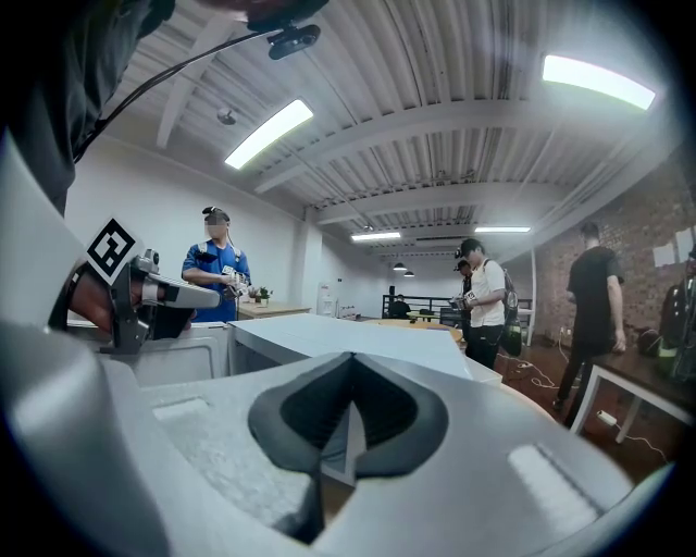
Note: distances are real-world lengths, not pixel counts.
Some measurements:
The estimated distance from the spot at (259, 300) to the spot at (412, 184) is 10.4 ft.
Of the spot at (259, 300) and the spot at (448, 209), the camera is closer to the spot at (259, 300).
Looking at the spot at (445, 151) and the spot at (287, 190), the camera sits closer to the spot at (445, 151).
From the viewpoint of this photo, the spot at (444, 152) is 5.6 ft away.
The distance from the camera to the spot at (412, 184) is 8.1 ft.
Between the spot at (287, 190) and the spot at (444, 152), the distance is 8.8 ft.
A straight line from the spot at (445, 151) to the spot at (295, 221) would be 9.9 ft long.
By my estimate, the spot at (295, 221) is 11.0 ft from the camera.
